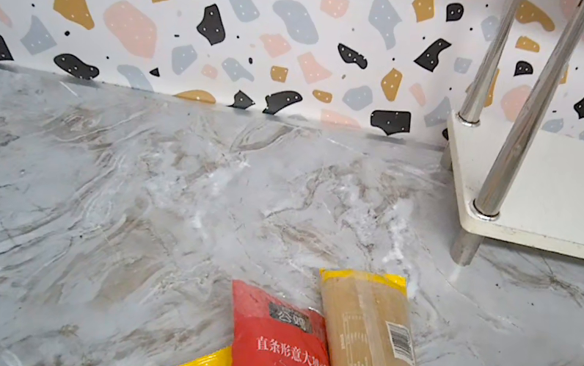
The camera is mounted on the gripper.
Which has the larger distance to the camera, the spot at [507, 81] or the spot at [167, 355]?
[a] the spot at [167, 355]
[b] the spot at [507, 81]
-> b
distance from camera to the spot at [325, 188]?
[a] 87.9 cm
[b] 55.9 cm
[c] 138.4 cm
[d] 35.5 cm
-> b
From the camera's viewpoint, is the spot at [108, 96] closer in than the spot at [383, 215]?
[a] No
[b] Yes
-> a
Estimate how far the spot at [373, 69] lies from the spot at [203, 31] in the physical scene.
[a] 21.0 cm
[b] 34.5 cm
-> a
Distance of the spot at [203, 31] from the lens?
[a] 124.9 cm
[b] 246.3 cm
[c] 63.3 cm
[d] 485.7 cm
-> c
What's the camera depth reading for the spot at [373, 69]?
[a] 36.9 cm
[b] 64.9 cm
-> b
